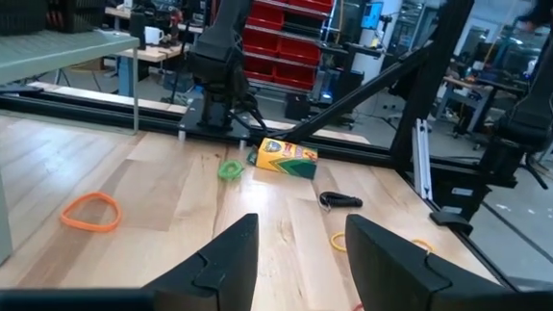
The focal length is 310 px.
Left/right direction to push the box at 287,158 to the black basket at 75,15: left.
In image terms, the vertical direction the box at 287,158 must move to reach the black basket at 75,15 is up.
